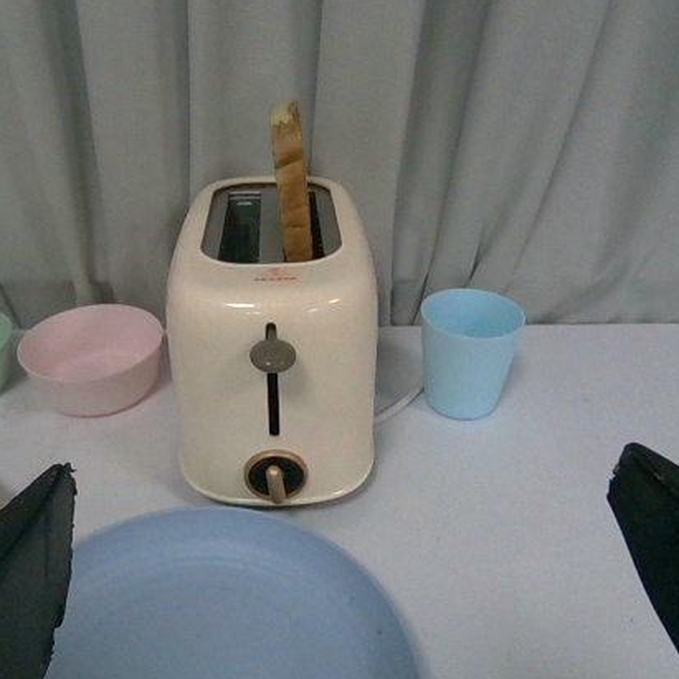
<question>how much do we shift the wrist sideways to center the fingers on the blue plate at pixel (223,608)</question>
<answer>left: 3.0 cm</answer>
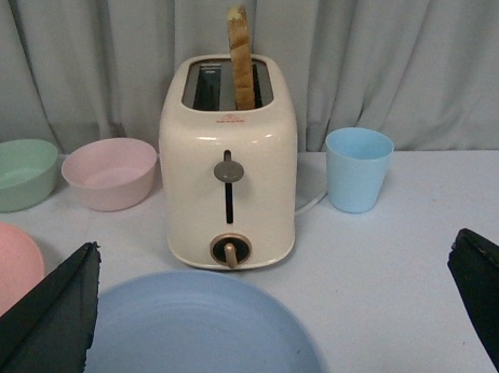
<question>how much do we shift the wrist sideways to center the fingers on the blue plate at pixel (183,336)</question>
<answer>left: 4.2 cm</answer>
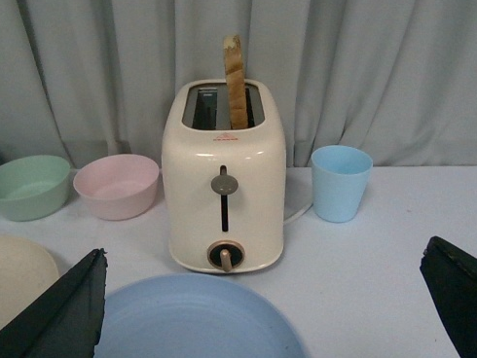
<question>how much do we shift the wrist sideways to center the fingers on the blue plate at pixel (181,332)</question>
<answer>left: 4.2 cm</answer>
